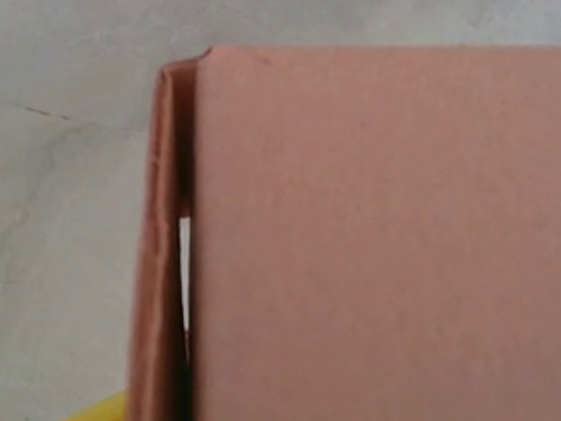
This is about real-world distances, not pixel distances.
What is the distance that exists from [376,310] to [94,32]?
0.831ft

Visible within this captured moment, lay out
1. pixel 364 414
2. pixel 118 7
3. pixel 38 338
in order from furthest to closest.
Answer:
pixel 118 7
pixel 38 338
pixel 364 414

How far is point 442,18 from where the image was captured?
40.0 centimetres

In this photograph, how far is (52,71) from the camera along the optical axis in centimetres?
26.6

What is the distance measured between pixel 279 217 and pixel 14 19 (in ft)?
0.79

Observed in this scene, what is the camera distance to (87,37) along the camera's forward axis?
0.28 m

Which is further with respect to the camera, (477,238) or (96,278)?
(96,278)

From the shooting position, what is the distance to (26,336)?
235 mm

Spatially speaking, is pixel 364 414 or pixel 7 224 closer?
pixel 364 414

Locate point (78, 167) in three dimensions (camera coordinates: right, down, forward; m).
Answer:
(-0.080, -0.017, 0.262)

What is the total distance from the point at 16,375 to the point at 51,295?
0.03 m

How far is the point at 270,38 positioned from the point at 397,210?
0.918 ft

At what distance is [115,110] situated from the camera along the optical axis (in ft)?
0.91

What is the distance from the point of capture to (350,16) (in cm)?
36.2

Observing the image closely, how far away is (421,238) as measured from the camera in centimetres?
6.2

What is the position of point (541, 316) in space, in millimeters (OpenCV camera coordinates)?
(21, 9, 60)

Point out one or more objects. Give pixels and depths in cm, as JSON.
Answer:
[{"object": "card", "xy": [466, 324], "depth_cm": 5.9}]

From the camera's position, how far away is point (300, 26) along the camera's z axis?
343 millimetres
